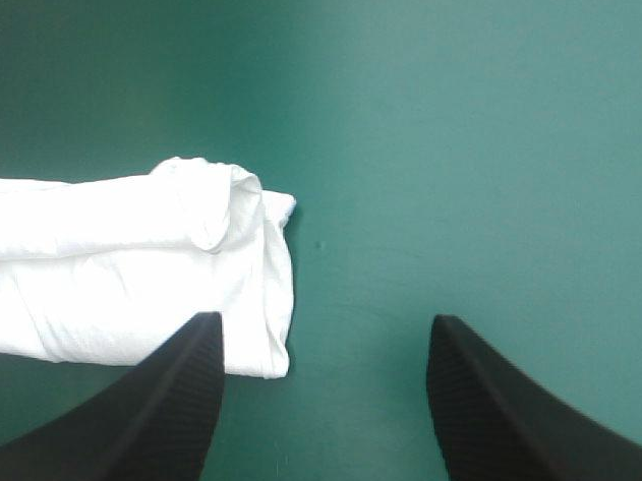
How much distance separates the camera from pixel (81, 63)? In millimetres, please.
~391 mm

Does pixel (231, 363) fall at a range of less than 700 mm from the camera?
yes

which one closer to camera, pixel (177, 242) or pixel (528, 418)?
pixel (528, 418)

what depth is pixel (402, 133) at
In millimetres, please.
~325 mm

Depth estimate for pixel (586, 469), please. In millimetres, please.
~64 mm

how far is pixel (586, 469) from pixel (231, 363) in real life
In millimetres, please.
~265 mm

